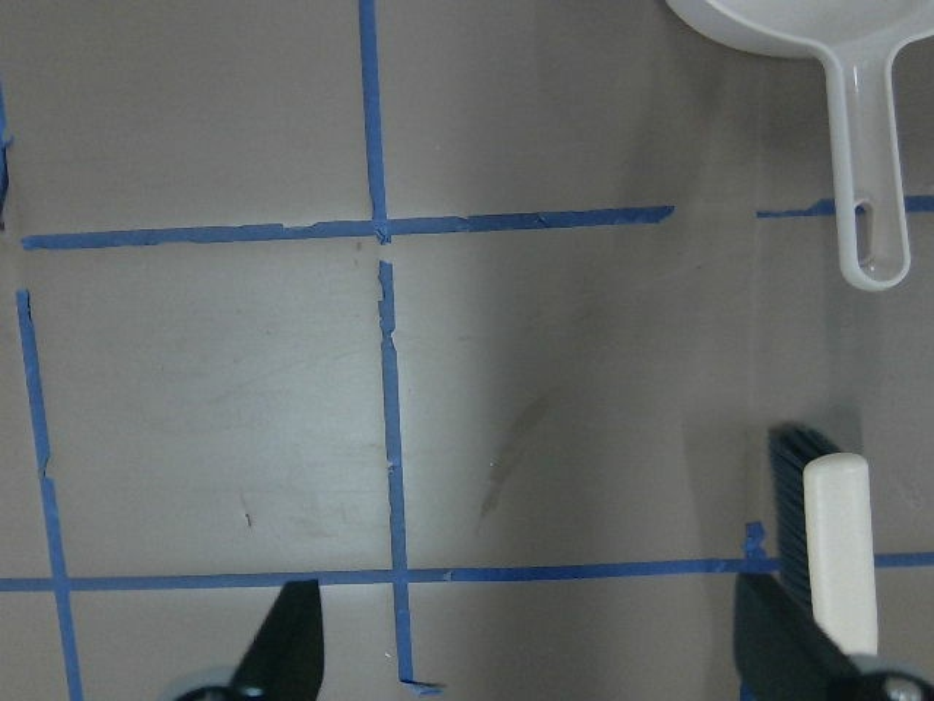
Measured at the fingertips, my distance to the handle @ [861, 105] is 0.331 metres.
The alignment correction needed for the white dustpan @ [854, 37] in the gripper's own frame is 0.215 metres to the right and 0.219 metres up.
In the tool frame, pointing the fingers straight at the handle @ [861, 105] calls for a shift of 0.193 metres to the right and 0.166 metres up.
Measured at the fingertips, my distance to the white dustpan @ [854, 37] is 0.403 metres.
